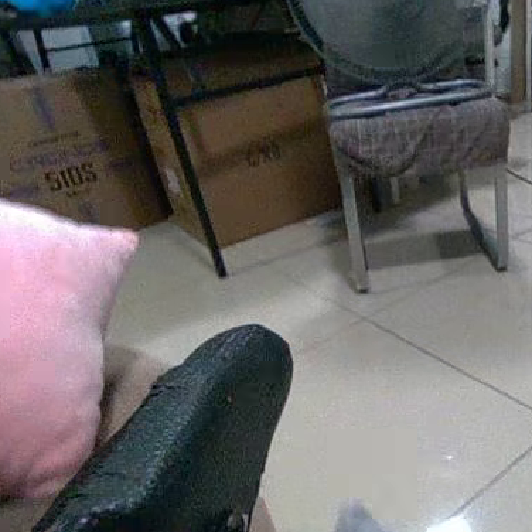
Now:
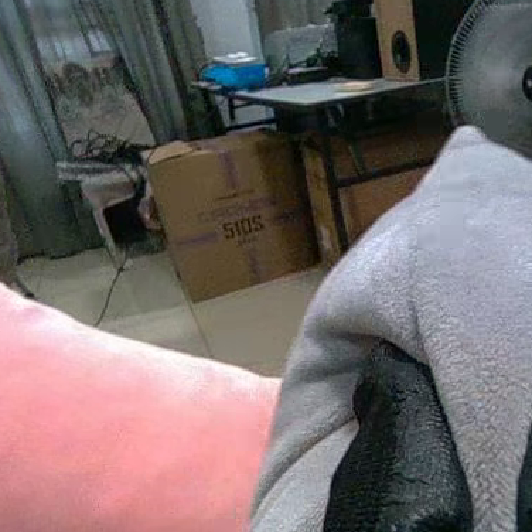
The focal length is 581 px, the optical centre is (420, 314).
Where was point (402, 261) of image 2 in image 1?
moved
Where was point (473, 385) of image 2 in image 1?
out of view
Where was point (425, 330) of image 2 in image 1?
moved
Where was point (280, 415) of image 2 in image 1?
moved
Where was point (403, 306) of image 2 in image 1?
moved
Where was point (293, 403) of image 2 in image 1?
moved
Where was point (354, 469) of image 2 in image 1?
on the gripper
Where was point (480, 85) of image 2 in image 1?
out of view
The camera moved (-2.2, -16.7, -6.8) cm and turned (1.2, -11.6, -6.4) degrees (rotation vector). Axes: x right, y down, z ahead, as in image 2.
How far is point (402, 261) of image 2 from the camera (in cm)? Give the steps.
In image 1: it moved, so can't triangulate
Estimated depth ≈ 8.0 cm
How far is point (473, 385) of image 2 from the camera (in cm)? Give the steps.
In image 1: out of view, so can't triangulate
Estimated depth ≈ 6.6 cm
